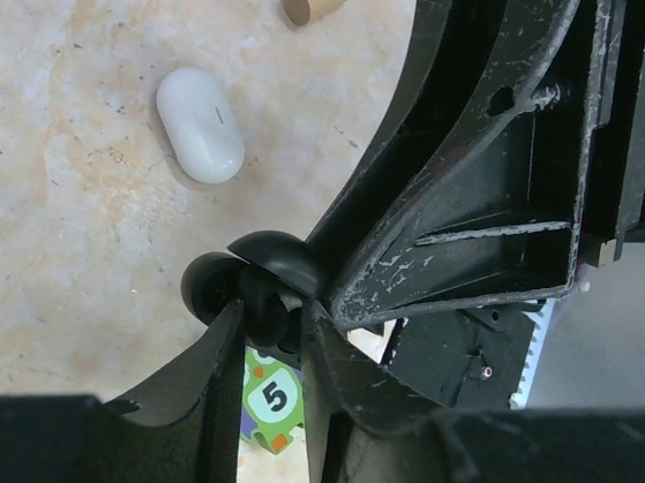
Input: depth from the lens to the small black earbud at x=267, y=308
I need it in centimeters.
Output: 15.4cm
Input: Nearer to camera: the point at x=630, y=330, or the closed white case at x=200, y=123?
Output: the closed white case at x=200, y=123
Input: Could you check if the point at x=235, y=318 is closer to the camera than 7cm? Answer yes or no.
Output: no
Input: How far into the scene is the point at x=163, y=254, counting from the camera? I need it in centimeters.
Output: 27.4cm
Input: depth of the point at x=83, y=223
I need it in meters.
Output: 0.254m
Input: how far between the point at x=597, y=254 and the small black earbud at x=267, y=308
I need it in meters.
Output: 0.107m
